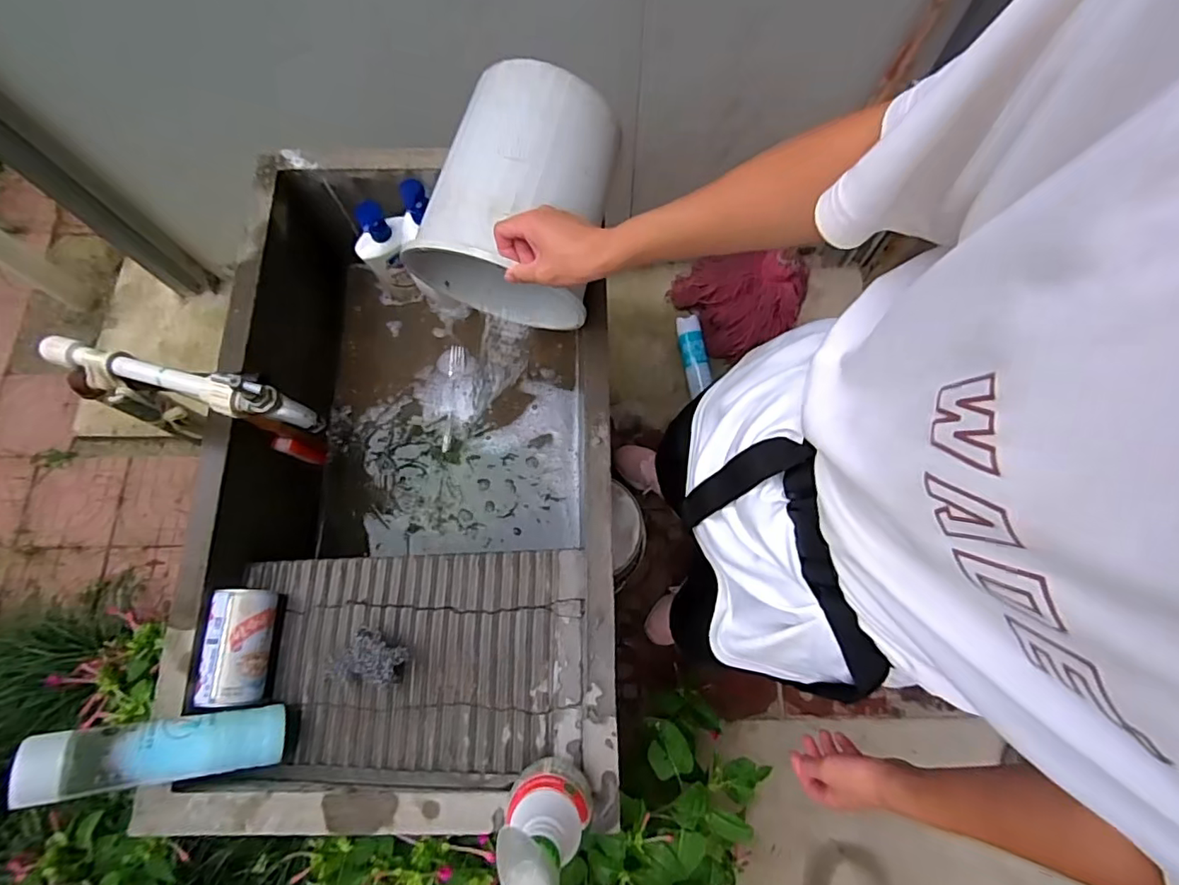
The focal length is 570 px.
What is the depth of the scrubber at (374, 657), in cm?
62.6
